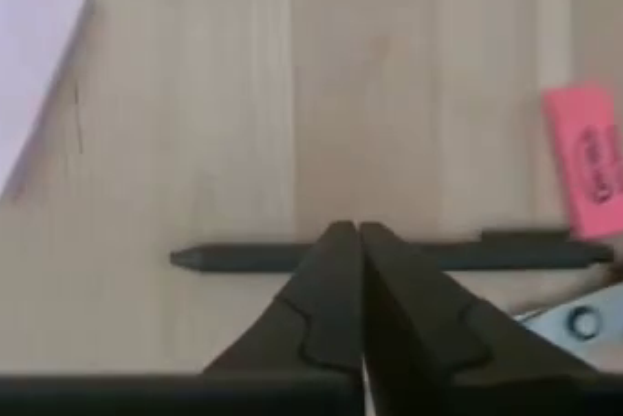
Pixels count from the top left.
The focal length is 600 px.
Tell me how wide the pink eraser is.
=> 2.1 cm
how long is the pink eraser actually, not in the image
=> 5.0 cm
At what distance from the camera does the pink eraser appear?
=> 19.3 cm
